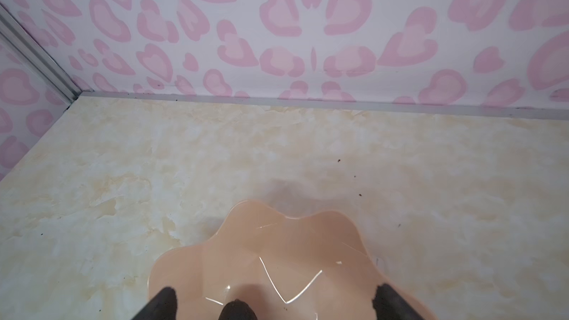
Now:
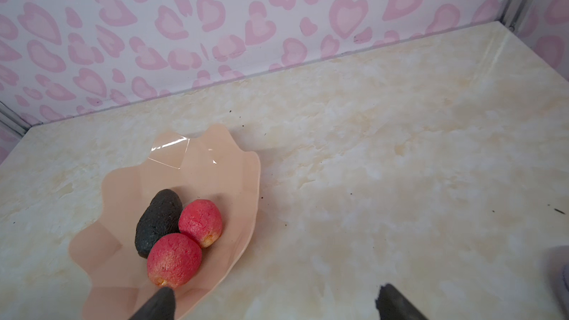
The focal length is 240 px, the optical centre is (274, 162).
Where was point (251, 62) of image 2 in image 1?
[372, 87]
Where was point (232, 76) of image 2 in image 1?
[337, 97]
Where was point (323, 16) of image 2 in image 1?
[523, 52]
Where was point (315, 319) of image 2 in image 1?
out of view
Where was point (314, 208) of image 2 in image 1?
out of view
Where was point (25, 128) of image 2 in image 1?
[75, 93]
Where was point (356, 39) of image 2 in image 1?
[556, 95]
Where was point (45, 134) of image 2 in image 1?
[94, 112]
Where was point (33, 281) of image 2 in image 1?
out of view
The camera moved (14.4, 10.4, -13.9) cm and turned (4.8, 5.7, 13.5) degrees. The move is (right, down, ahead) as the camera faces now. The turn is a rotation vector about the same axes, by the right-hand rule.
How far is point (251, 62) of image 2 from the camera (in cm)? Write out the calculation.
Match in image 1: (372, 87)
Lens distortion: small, but non-square pixels can throw off triangulation
Estimated depth ≈ 54.5 cm
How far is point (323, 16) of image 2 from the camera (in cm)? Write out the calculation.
Match in image 1: (523, 52)
Lens distortion: small, but non-square pixels can throw off triangulation
Estimated depth ≈ 47.3 cm
